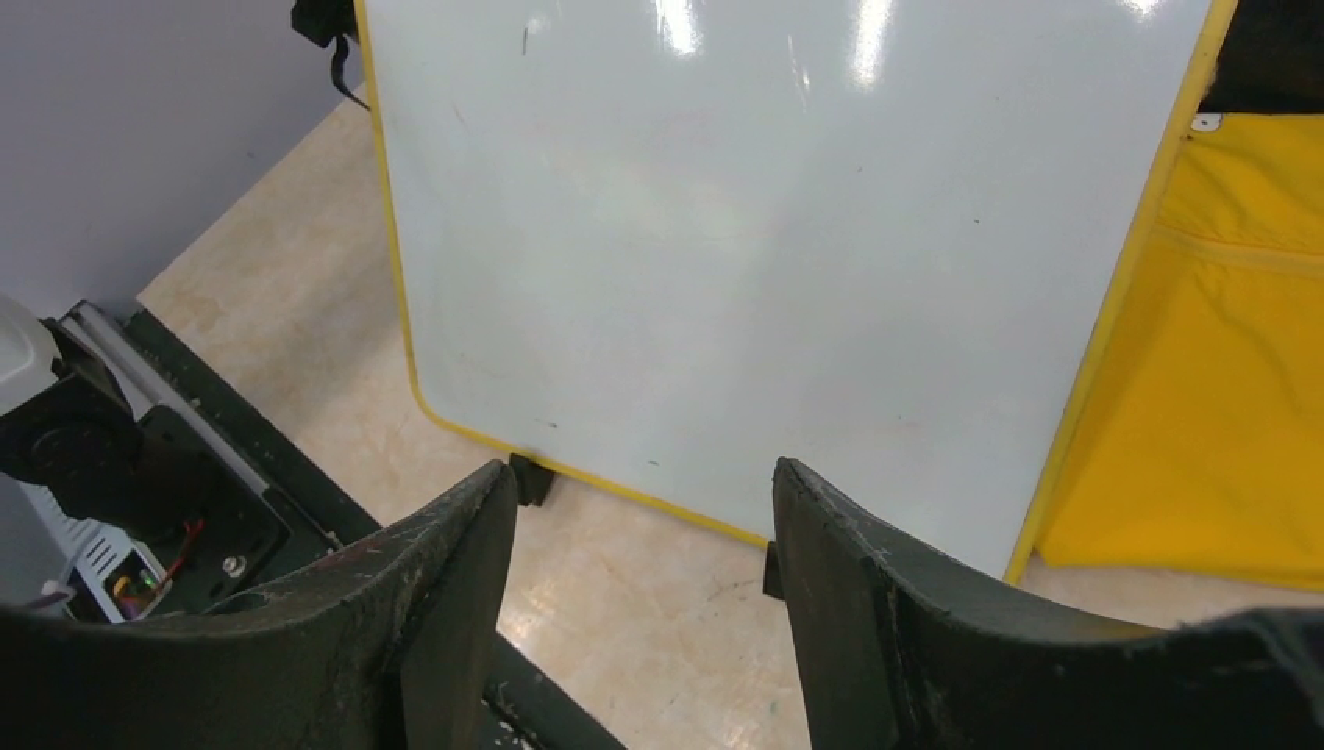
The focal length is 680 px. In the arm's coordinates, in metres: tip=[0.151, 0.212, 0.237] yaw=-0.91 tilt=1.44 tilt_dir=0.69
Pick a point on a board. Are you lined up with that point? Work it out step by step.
Board: at (765, 211)
Where the gripper would land if it went straight down: (767, 659)
Gap right in the image ≈ 0.031 m
Gap up in the image ≈ 0.141 m
Image right, in the arm's axes = (cos(yaw), sin(yaw)) = (cos(-0.91), sin(-0.91)) = (0.614, -0.790)
Image up, in the arm's axes = (-sin(yaw), cos(yaw)) = (0.790, 0.614)
Move = gap right × image right + gap up × image up = 0.031 × (0.614, -0.790) + 0.141 × (0.790, 0.614) = (0.130, 0.062) m
New position = tip + move = (0.151, 0.212) + (0.130, 0.062) = (0.281, 0.274) m
Distance to move = √(0.130² + 0.062²) = 0.144 m
Lined up (within 0.02 m)? 0.144 ≥ 0.02, so no
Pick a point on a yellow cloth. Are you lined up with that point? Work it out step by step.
Yellow cloth: at (1188, 492)
Where the gripper would land if it went straight down: (767, 659)
Gap right in the image ≈ 0.193 m
Gap up in the image ≈ 0.050 m
Image right, in the arm's axes = (cos(yaw), sin(yaw)) = (cos(-0.91), sin(-0.91)) = (0.614, -0.790)
Image up, in the arm's axes = (-sin(yaw), cos(yaw)) = (0.790, 0.614)
Move = gap right × image right + gap up × image up = 0.193 × (0.614, -0.790) + 0.050 × (0.790, 0.614) = (0.158, -0.122) m
New position = tip + move = (0.151, 0.212) + (0.158, -0.122) = (0.309, 0.090) m
Distance to move = √(0.158² + (-0.122)²) = 0.200 m
Lined up (within 0.02 m)? 0.200 ≥ 0.02, so no
